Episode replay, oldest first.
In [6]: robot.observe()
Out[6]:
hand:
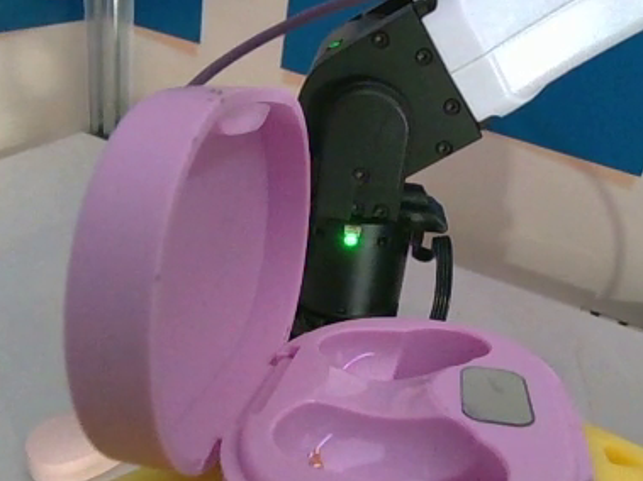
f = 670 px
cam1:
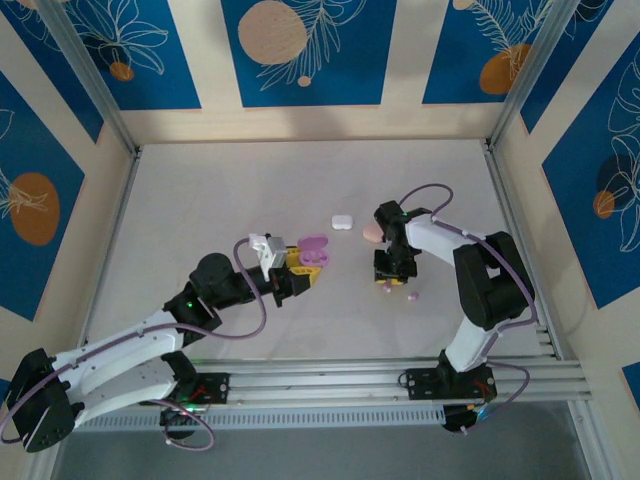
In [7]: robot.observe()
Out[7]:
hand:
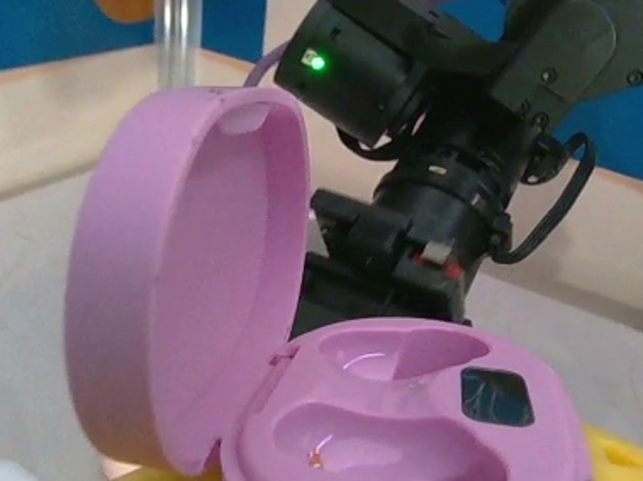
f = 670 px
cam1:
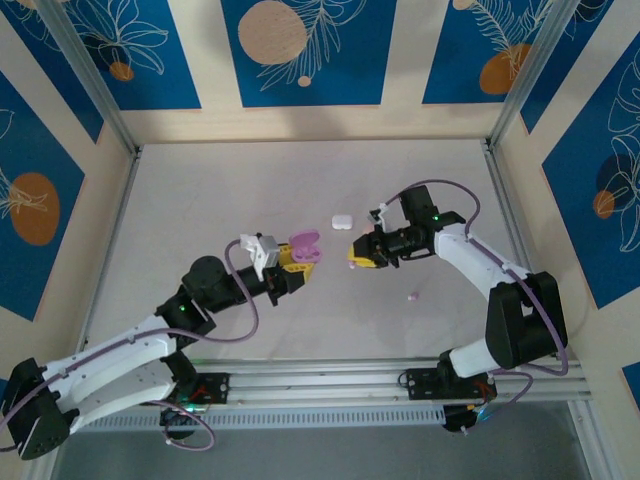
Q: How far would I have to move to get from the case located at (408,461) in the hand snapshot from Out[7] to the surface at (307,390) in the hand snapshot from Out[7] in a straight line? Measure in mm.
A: 15mm
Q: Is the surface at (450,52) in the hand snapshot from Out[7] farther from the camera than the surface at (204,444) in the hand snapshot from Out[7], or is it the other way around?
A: the surface at (450,52) in the hand snapshot from Out[7]
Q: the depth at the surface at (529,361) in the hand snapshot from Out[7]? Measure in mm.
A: 91mm
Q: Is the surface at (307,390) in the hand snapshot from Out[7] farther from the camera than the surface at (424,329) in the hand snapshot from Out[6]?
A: no
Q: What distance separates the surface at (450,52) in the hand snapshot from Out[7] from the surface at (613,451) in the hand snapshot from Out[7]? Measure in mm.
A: 235mm
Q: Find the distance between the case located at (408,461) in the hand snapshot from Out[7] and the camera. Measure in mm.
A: 72mm
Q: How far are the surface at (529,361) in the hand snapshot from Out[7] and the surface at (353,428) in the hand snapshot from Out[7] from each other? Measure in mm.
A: 30mm
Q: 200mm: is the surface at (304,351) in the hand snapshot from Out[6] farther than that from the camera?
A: no
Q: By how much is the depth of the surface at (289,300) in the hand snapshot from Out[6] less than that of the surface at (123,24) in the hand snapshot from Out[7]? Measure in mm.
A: 719mm
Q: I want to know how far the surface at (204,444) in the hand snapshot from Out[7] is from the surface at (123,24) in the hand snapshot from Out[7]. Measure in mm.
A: 834mm
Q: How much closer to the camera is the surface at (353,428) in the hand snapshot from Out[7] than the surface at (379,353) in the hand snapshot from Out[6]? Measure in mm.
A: 26mm
